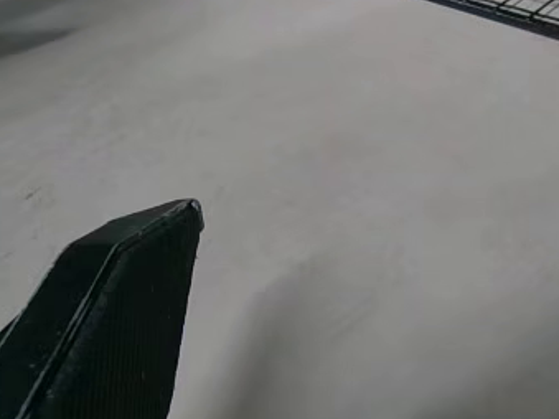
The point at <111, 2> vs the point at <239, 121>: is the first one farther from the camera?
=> yep
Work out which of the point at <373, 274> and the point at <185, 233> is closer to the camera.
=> the point at <185, 233>
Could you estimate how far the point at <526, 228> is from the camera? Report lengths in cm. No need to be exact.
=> roughly 14 cm
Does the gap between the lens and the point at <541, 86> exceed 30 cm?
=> nope
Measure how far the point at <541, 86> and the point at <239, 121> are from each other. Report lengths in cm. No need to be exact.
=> roughly 8 cm
